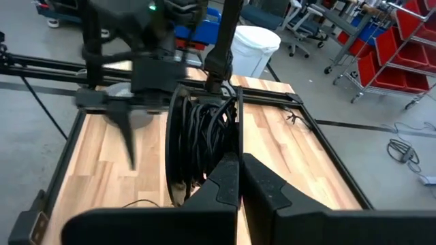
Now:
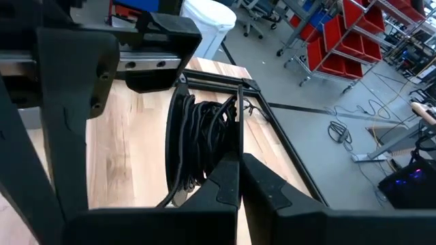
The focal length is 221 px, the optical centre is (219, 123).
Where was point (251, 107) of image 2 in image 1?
[294, 116]
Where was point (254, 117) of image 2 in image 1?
[297, 126]
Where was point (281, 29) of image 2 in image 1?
[329, 47]
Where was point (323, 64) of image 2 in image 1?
[377, 78]
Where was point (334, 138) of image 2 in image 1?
[396, 157]
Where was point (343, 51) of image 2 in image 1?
[401, 63]
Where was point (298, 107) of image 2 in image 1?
[350, 124]
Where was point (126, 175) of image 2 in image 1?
hidden
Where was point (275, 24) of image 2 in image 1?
[322, 42]
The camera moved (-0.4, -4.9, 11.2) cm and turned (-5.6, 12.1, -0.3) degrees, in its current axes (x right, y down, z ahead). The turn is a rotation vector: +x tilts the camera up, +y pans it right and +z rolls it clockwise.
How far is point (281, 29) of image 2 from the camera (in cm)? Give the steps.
Match in image 1: (329, 47)
Lens distortion: small
Without the rotation = (329, 47) rotated by (5.6, -12.1, 0.3) degrees = (279, 29)
Parallax in x = 279 − 281 = -2 px, too small to triangulate
Estimated depth ≈ 450.2 cm
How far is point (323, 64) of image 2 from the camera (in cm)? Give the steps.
Match in image 1: (377, 78)
Lens distortion: small
Without the rotation = (377, 78) rotated by (5.6, -12.1, 0.3) degrees = (318, 62)
Parallax in x = 318 − 323 = -5 px, too small to triangulate
Estimated depth ≈ 298.8 cm
